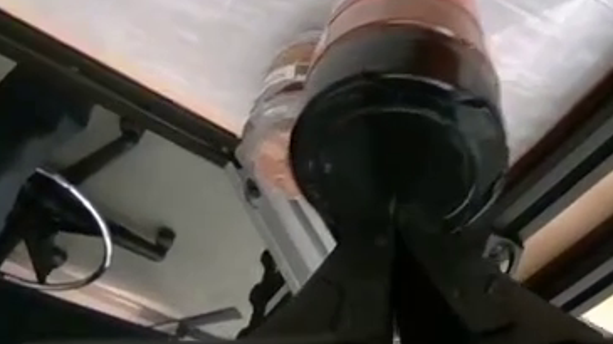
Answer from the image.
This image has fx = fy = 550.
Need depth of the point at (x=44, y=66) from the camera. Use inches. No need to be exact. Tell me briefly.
The camera sees the point at (x=44, y=66) at a depth of 9 inches.

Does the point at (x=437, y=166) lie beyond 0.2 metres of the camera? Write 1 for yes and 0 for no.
0

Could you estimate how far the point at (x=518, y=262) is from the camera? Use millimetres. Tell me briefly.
In camera coordinates, the point at (x=518, y=262) has a depth of 233 millimetres.

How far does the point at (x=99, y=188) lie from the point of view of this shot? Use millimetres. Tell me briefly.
The point at (x=99, y=188) is at a depth of 1447 millimetres.

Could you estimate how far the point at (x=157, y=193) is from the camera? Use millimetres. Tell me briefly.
The camera sees the point at (x=157, y=193) at a depth of 1436 millimetres.

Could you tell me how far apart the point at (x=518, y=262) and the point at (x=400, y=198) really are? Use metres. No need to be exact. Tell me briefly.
The straight-line distance between the point at (x=518, y=262) and the point at (x=400, y=198) is 0.15 metres.

